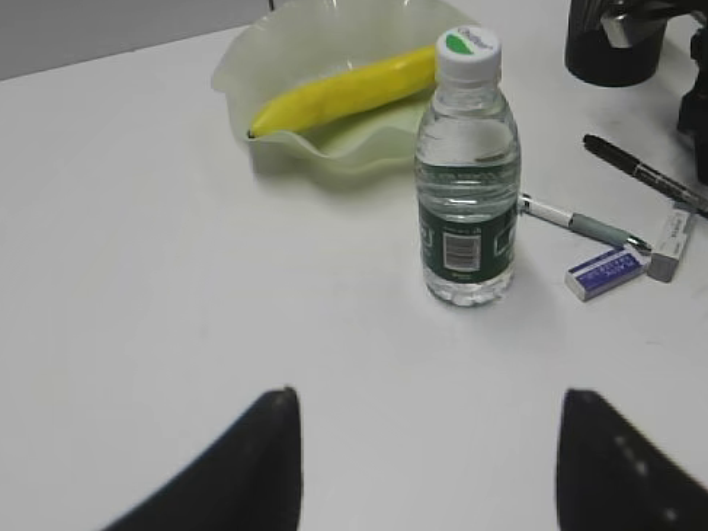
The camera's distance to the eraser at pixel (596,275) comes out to 0.445 meters.
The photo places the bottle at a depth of 0.363 meters.
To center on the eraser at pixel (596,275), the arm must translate right.
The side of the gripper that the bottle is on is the right.
